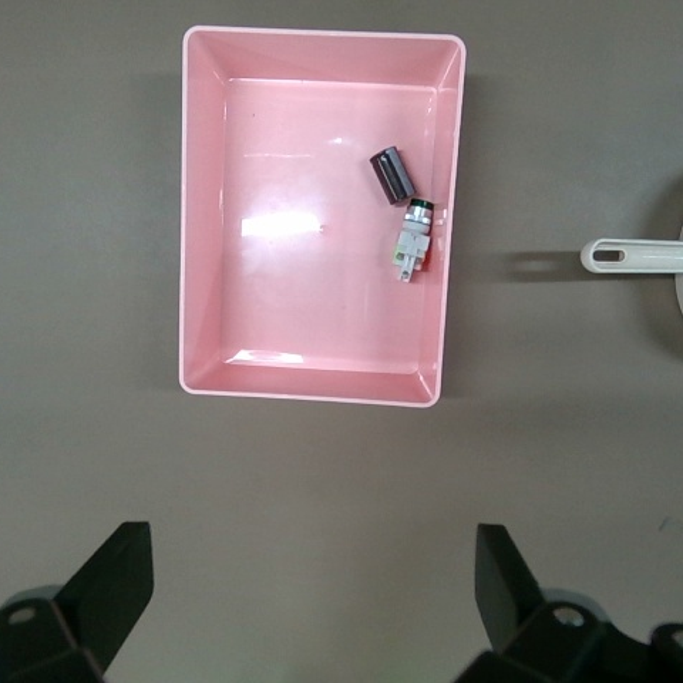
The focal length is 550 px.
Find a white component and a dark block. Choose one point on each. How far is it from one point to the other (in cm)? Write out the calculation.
White component: at (409, 248), depth ~ 56.0 cm
Dark block: at (389, 177), depth ~ 54.9 cm
Gap in the image plane ~ 7.2 cm
Depth gap = 56.0 - 54.9 = 1.1 cm
Distance = sqrt(gap in the image plane**2 + depth gap**2) = sqrt(7.2**2 + 1.1**2) = 7.3 cm
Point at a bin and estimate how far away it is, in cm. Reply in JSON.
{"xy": [205, 215], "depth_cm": 54.3}
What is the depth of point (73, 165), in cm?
58.0
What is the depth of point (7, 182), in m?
0.584
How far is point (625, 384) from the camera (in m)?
0.600
